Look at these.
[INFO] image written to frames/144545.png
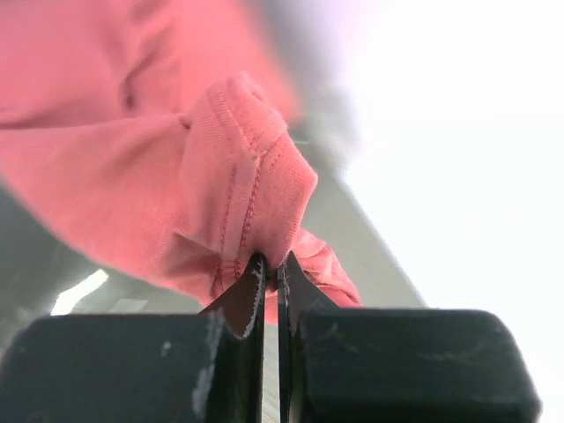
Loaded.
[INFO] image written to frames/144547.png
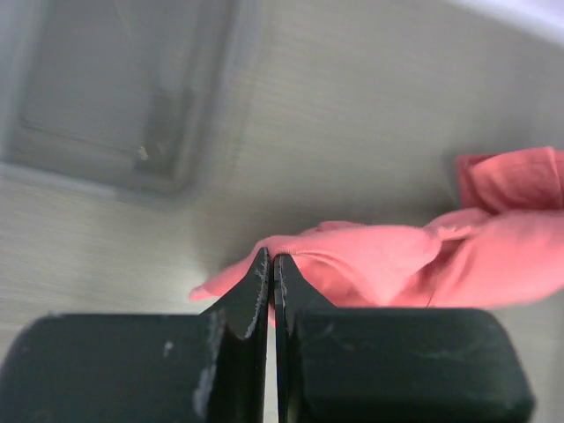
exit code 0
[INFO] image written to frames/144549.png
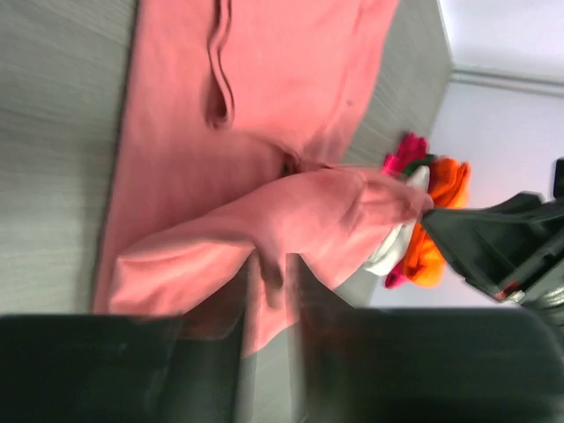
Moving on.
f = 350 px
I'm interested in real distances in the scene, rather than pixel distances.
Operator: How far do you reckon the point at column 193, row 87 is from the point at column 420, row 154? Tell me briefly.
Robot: Roughly 44.0 cm.
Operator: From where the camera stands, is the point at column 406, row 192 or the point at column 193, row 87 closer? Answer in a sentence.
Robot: That would be the point at column 193, row 87.
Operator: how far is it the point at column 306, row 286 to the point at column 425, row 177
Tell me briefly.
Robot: Approximately 48.0 cm.
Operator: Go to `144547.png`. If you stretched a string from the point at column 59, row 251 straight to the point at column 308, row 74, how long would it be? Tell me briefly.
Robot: Around 39.6 cm.
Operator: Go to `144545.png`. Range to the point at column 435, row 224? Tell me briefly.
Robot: Around 47.3 cm.
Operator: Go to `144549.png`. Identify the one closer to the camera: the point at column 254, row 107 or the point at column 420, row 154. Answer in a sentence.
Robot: It looks like the point at column 254, row 107 is nearer.
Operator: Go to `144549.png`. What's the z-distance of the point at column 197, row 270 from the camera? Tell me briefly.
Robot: About 20.1 cm from the camera.
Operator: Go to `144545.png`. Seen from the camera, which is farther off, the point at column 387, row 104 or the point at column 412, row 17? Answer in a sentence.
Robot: The point at column 387, row 104 is the more distant one.
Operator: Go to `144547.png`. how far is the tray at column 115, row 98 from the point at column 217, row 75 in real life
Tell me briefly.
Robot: Around 13.2 cm.
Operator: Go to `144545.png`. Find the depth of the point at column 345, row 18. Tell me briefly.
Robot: 33.0 cm or so.
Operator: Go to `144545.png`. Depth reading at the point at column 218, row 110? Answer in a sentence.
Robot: It's about 13.2 cm away.
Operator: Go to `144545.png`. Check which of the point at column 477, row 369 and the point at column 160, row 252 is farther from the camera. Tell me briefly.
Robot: the point at column 160, row 252
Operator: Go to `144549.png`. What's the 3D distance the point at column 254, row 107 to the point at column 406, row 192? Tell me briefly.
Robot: Approximately 13.6 cm.
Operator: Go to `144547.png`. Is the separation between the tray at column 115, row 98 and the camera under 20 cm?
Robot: No.
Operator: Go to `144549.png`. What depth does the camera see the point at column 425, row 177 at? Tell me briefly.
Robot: Somewhere near 52.4 cm.
